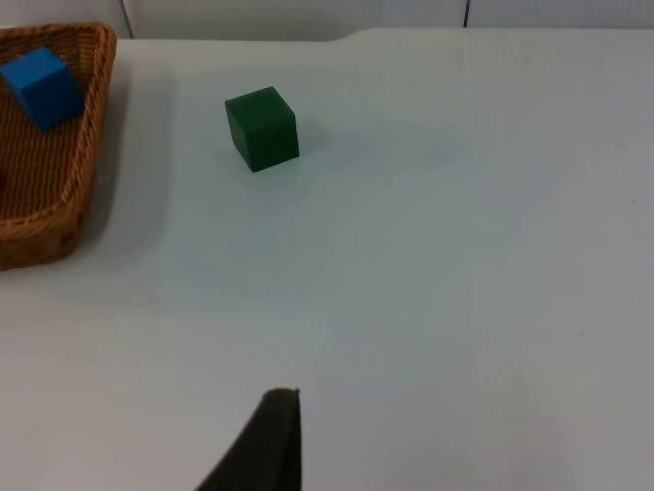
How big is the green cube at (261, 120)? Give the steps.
Real size: about 6.6 cm
Opposite edges: (252, 93), (276, 164)
Size in the image = sqrt((276 - 252)^2 + (164 - 93)^2) = 75 px
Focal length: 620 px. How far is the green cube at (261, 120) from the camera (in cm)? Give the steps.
Depth = focal length * real size / size in the image = 620 * 6.6 / 75 = 54.6 cm
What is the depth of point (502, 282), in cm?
48.1
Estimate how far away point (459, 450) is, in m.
0.398
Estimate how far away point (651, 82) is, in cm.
63.4
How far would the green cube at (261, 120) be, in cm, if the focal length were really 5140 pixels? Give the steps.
Depth = focal length * real size / size in the image = 5140 * 6.6 / 75 = 452.3 cm
